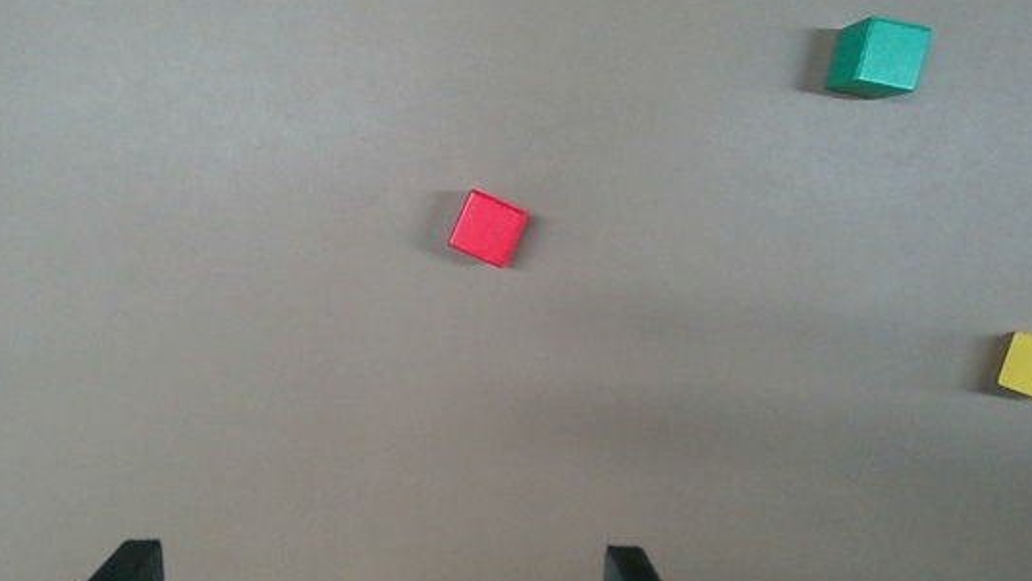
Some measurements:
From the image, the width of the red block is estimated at 49 mm.
